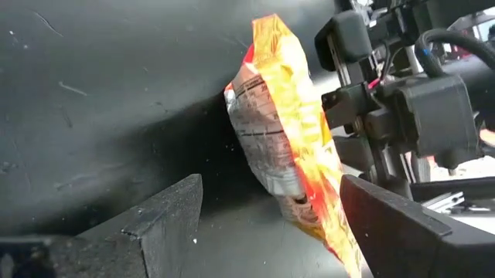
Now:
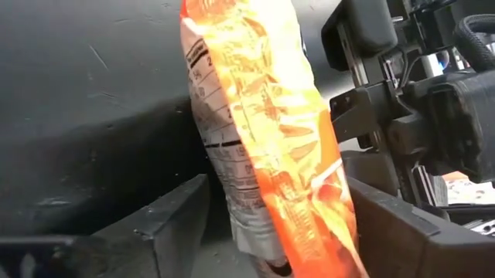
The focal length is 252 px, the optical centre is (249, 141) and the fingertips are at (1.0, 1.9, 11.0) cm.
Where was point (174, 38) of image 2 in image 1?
[203, 55]
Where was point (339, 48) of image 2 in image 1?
[328, 53]
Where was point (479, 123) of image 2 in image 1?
[419, 119]
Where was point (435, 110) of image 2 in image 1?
[398, 106]
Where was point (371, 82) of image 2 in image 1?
[352, 82]
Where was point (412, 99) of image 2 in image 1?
[382, 97]
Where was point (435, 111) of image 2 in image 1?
[398, 106]
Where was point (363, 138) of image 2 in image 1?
[348, 125]
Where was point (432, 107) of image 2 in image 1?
[396, 103]
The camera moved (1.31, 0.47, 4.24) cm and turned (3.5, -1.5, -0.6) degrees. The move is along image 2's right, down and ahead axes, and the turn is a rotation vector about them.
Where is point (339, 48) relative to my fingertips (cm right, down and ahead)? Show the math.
Match in image 1: (328, 53)
Lens distortion: small
With the camera's turn undone = (328, 53) rotated by (-3.5, 1.5, 0.6) degrees = (335, 70)
Shift in y = 70 - 48 = 22 px
Pixels from centre = 70 - 141 = -71 px
Depth = (focal length × move down - pixels from centre × move ahead) / shift = (252 × 0.47 - (-71) × 4.24) / 22 = (118.44 - (-301.04)) / 22 = 419.48 / 22 = 19.1 cm
Right of the camera = (x - centre x) × depth / focal length = (339 - 249) × 19.1 / 252 = 6.8 cm
Down from the camera = (y - centre y) × depth / focal length = (48 - 141) × 19.1 / 252 = -7.0 cm
Offset = (right, down, depth) - fingertips = (6.8, -7.0, 19.1) - (1.0, 1.9, 11.0) = (5.8, -8.9, 8.1) cm
Between the fingers? no
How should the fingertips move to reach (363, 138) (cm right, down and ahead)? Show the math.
Match in image 1: (348, 125)
Lens distortion: small
With the camera's turn undone = (348, 125) rotated by (-3.5, 1.5, 0.6) degrees = (356, 141)
Shift in x = 356 - 363 = -7 px, too small to triangulate
Depth by eye ≈ 16.9 cm
Right of the camera = (x - centre x) × depth / focal length = (363 - 249) × 16.9 / 252 = 7.6 cm
Down from the camera = (y - centre y) × depth / focal length = (138 - 141) × 16.9 / 252 = -0.2 cm
Offset = (right, down, depth) - fingertips = (7.6, -0.2, 16.9) - (1.0, 1.9, 11.0) = (6.6, -2.1, 5.9) cm
Between the fingers? no
